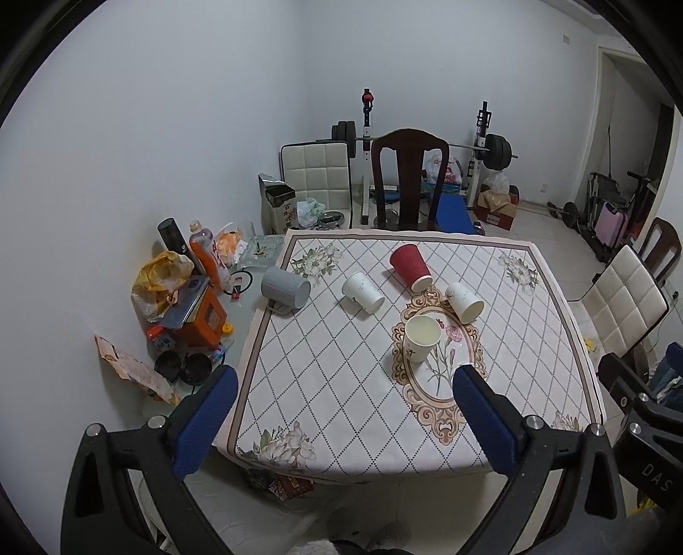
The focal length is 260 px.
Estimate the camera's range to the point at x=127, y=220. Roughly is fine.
The estimated depth of the point at x=127, y=220 from the camera is 444 mm.

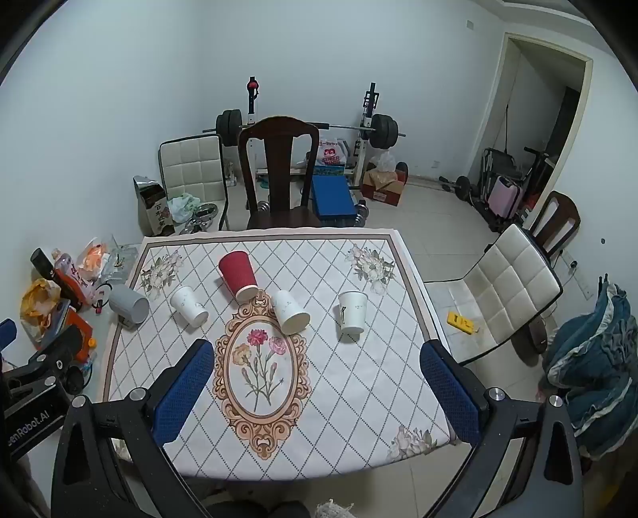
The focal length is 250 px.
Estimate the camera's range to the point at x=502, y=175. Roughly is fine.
The estimated depth of the point at x=502, y=175 from the camera is 2089 mm.

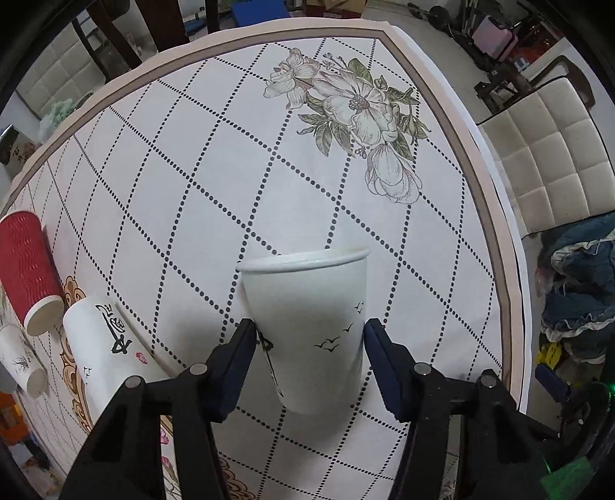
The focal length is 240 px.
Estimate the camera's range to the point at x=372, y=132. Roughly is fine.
The estimated depth of the point at x=372, y=132 from the camera is 178 mm.

